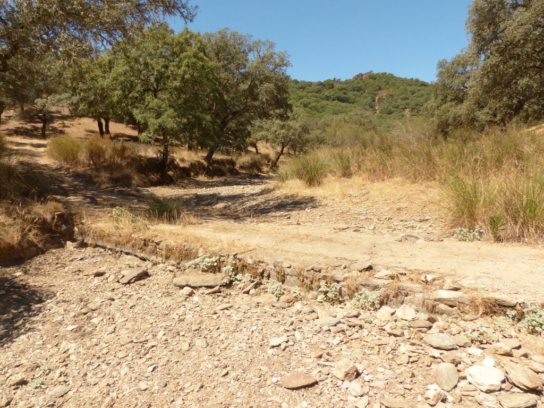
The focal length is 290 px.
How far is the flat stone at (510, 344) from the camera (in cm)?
210.9
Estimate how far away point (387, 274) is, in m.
3.07
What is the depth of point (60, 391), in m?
2.25
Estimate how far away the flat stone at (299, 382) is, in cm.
202.3
